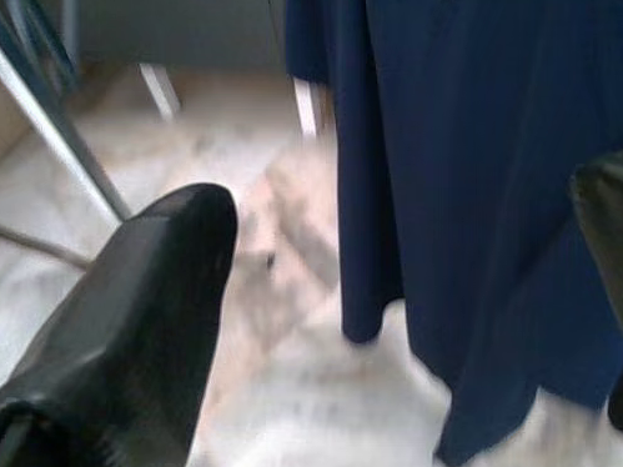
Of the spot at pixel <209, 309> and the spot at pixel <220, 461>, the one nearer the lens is the spot at pixel <209, 309>.
